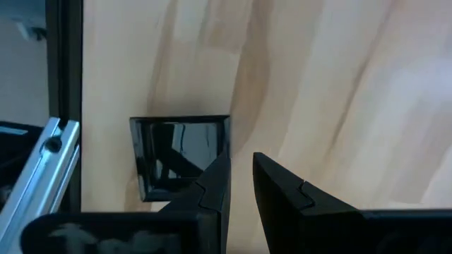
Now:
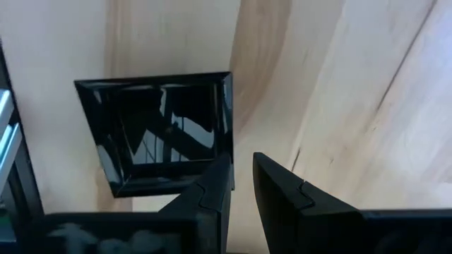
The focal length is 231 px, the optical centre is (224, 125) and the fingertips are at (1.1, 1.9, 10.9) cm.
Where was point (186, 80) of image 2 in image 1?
[199, 119]
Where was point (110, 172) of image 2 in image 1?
[141, 183]
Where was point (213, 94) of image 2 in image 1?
[217, 131]
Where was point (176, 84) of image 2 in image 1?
[192, 122]
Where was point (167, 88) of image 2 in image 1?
[187, 124]
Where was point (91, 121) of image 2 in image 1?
[136, 144]
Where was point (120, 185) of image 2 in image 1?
[146, 193]
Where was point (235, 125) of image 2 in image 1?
[233, 151]
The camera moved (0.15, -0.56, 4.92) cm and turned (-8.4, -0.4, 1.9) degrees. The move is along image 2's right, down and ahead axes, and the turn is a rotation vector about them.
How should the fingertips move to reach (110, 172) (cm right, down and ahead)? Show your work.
Same point in image 1: (141, 183)
Lens distortion: small
Corrected for the turn = (141, 183) rotated by (8.4, 0.4, -1.9) degrees = (146, 151)
Disparity in x = 146 - 110 = 36 px
Pixels from centre = 146 - 224 = -78 px
Depth = (focal length × move right - pixels from centre × move ahead) / disparity = (231 × 0.15 - (-78) × 4.92) / 36 = (34.65 - (-383.76)) / 36 = 418.41 / 36 = 11.6 cm
Right of the camera = (x - centre x) × depth / focal length = (110 - 224) × 11.6 / 231 = -5.7 cm
Down from the camera = (y - centre y) × depth / focal length = (172 - 125) × 11.6 / 231 = 2.4 cm
From the fingertips = (right, down, depth) - fingertips = (-5.7, 2.4, 11.6) - (1.1, 1.9, 10.9) = (-6.8, 0.5, 0.7) cm
Would closing now pinch that exact spot? no
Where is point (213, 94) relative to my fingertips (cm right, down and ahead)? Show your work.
Same point in image 1: (217, 131)
Lens distortion: small
Corrected for the turn = (217, 131) rotated by (8.4, 0.4, -1.9) degrees = (218, 97)
Disparity in x = 218 - 213 = 5 px, too small to triangulate
Estimated depth ≈ 10.2 cm
Right of the camera = (x - centre x) × depth / focal length = (213 - 224) × 10.2 / 231 = -0.5 cm
Down from the camera = (y - centre y) × depth / focal length = (94 - 125) × 10.2 / 231 = -1.4 cm
From the fingertips = (right, down, depth) - fingertips = (-0.5, -1.4, 10.2) - (1.1, 1.9, 10.9) = (-1.6, -3.3, -0.7) cm
Would closing now pinch that exact spot? no
